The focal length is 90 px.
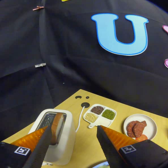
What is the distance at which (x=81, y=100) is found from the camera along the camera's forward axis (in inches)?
23.39

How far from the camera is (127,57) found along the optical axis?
1.569 ft

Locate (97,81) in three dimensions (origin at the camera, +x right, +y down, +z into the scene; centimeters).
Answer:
(10.0, -2.2, 66.6)

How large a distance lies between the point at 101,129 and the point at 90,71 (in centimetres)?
57.3

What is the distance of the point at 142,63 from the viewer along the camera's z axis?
17.26 inches

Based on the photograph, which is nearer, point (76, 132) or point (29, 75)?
point (76, 132)

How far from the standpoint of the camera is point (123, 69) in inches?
20.53

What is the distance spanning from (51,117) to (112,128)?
0.954 ft

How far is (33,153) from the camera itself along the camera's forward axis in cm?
5.4

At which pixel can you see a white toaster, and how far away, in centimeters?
(62, 148), 17.2 centimeters

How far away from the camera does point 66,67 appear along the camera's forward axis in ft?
2.540

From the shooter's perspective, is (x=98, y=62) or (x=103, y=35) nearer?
(x=103, y=35)

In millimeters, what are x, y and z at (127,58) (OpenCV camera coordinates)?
(255, -172, 478)

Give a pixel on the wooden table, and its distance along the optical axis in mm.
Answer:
(86, 153), 262 mm

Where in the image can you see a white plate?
(150,127)

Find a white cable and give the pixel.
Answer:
(79, 118)

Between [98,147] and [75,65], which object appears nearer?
[98,147]

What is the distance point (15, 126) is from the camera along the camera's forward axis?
0.609 meters

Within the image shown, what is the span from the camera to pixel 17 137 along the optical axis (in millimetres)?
295

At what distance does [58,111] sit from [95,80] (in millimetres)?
434

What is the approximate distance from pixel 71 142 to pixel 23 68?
0.699 m
